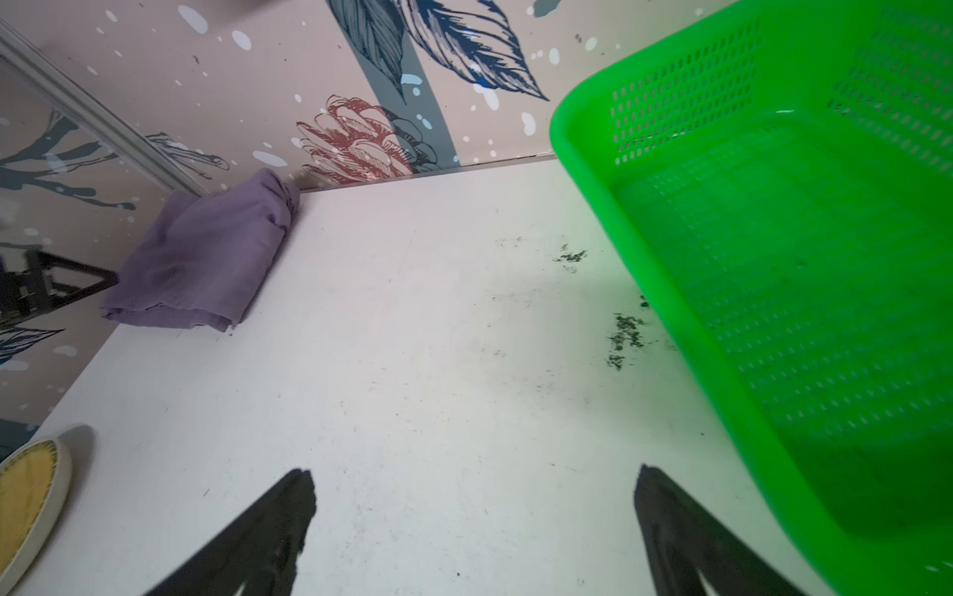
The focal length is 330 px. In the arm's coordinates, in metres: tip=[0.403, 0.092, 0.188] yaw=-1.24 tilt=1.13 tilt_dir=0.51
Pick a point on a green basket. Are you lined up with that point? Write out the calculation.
Green basket: at (756, 150)
Where the gripper would land if lowered straight down: (562, 529)
Offset right in the image ≈ 0.219 m
Offset up in the image ≈ 0.273 m
Image right, in the arm's axes = (cos(yaw), sin(yaw)) = (cos(-1.24), sin(-1.24)) = (0.325, -0.946)
Image up, in the arm's axes = (-sin(yaw), cos(yaw)) = (0.946, 0.325)
Move = offset right * image right + offset up * image up = 0.219 * (0.325, -0.946) + 0.273 * (0.946, 0.325) = (0.329, -0.118) m
Goal = tip + move = (0.403, 0.092) + (0.329, -0.118) = (0.732, -0.026) m
Distance to move = sqrt(0.329^2 + (-0.118)^2) = 0.350 m
Lined up (within 0.02 m)? 0.350 >= 0.02, so no
